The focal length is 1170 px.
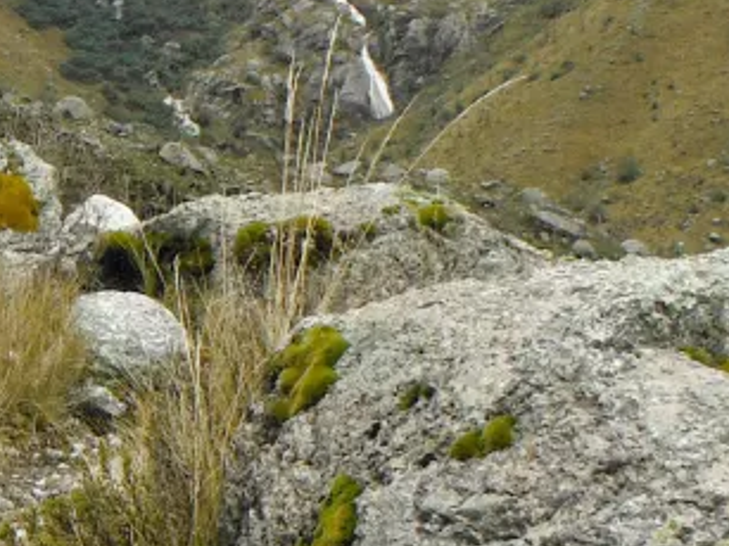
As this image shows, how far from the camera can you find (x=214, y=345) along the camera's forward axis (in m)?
3.85

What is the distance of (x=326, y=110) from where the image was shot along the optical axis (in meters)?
4.54

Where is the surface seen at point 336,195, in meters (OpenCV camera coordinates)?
(-0.15, -0.35, 5.53)

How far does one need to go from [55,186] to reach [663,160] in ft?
213

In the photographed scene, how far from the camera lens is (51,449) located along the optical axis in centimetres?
470

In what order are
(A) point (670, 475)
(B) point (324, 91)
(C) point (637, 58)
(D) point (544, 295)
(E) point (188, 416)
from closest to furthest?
(A) point (670, 475)
(D) point (544, 295)
(E) point (188, 416)
(B) point (324, 91)
(C) point (637, 58)

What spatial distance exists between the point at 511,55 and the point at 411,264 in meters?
80.2

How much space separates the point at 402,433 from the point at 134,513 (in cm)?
97

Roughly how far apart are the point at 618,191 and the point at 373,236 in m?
64.2

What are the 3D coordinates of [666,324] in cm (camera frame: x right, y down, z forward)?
(58, 9, 277)

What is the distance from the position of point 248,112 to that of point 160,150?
4828cm

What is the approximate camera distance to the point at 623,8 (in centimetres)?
8139

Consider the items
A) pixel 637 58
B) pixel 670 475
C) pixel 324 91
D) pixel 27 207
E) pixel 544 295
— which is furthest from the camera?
pixel 637 58

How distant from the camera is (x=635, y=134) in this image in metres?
72.0

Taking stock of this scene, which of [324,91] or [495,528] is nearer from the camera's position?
[495,528]

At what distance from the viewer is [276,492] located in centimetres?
274

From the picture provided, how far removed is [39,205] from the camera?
21.5 feet

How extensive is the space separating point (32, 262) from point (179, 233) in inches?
33.1

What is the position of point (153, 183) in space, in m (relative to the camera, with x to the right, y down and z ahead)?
(-1.69, -0.70, 9.43)

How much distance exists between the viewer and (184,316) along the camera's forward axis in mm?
4798

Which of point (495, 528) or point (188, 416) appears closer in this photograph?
point (495, 528)

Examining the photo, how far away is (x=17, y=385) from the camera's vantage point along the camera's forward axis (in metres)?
4.84

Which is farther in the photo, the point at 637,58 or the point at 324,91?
the point at 637,58
